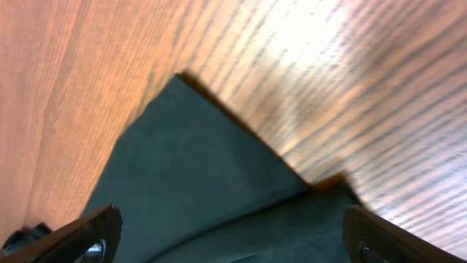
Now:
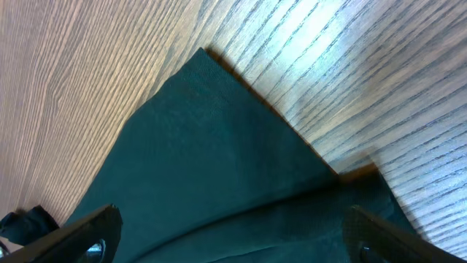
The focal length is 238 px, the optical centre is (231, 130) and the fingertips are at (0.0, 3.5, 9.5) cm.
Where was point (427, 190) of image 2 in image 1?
[390, 195]
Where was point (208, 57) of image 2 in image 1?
[184, 83]
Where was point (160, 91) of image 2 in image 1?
[143, 115]
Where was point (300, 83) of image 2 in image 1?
[268, 101]
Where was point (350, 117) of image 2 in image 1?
[315, 130]
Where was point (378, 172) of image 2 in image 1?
[344, 181]
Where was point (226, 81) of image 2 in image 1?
[201, 103]
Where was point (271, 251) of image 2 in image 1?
[254, 259]
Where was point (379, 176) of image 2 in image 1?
[346, 184]
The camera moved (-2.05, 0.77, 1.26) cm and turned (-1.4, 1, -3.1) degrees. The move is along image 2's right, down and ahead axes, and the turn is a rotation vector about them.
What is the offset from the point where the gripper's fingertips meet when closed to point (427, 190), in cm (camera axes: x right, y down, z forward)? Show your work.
Same point in image 1: (390, 195)
Lens distortion: small
Without the rotation = (390, 195) rotated by (1.4, -1, 3.1) degrees = (380, 196)
Parallax in x = 380 - 427 = -47 px
Pixels from centre = 380 - 231 = 149 px
Depth = (focal length * move right - pixels from centre * move ahead) / parallax = (238 * (-2.05) - 149 * 1.26) / (-47) = (-487.9 - 187.74) / (-47) = -675.64 / (-47) = 14.4 cm
Right of the camera ≈ 12.1 cm
Down from the camera ≈ 3.7 cm
From the fingertips = (right, down, depth) - fingertips = (12.1, 3.7, 14.4) - (0.0, 3.5, 9.5) = (12.1, 0.2, 4.9) cm
Would the fingertips close on that exact spot? no
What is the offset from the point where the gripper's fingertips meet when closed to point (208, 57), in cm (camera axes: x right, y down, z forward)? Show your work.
Same point in image 1: (184, 83)
Lens distortion: small
Without the rotation = (184, 83) rotated by (1.4, -1, 3.1) degrees = (182, 74)
Parallax in x = 182 - 208 = -26 px
Pixels from centre = 182 - 231 = -49 px
Depth = (focal length * move right - pixels from centre * move ahead) / parallax = (238 * (-2.05) - (-49) * 1.26) / (-26) = (-487.9 - (-61.74)) / (-26) = -426.16 / (-26) = 16.4 cm
Right of the camera = (x - centre x) * depth / focal length = (208 - 231) * 16.4 / 238 = -1.6 cm
Down from the camera = (y - centre y) * depth / focal length = (57 - 130) * 16.4 / 238 = -5.0 cm
From the fingertips = (right, down, depth) - fingertips = (-1.6, -5.0, 16.4) - (0.0, 3.5, 9.5) = (-1.6, -8.5, 6.9) cm
Would the fingertips close on that exact spot? no
